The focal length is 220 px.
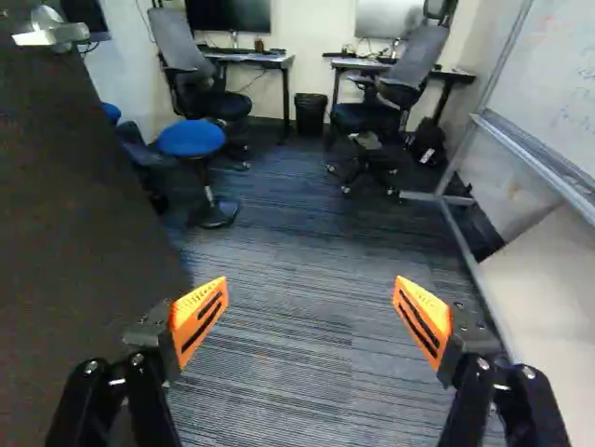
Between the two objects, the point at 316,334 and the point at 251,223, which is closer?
the point at 316,334

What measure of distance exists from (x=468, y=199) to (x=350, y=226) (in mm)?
925

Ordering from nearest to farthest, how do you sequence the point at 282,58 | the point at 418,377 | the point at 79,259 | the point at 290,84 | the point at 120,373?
the point at 120,373, the point at 79,259, the point at 418,377, the point at 282,58, the point at 290,84

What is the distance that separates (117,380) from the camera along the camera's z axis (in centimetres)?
10.0

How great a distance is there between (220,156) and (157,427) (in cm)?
234.8

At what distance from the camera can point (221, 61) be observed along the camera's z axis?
182.9cm

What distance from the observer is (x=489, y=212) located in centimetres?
149.0

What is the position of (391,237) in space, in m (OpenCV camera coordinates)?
(0.561, 0.032, 1.441)

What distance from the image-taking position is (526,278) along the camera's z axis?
3.136 ft

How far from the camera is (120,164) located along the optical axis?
638 millimetres

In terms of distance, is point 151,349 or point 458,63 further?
point 458,63

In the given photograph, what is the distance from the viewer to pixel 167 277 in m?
0.874

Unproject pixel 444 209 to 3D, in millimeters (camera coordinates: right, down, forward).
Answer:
(965, -159, 1530)

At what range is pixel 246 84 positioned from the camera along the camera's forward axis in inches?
103.60

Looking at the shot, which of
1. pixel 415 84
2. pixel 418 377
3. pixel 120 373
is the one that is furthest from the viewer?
pixel 415 84

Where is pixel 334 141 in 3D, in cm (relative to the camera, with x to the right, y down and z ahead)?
(32.9, -104.2, 254.1)

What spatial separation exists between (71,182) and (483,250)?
6.176 feet

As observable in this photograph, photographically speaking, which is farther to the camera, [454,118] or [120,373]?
[454,118]

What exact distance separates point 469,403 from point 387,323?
105.6 cm

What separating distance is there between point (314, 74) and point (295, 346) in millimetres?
2676

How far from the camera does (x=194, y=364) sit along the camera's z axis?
0.882 meters

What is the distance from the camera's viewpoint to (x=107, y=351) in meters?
0.558

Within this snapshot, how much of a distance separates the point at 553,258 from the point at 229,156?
7.564 ft
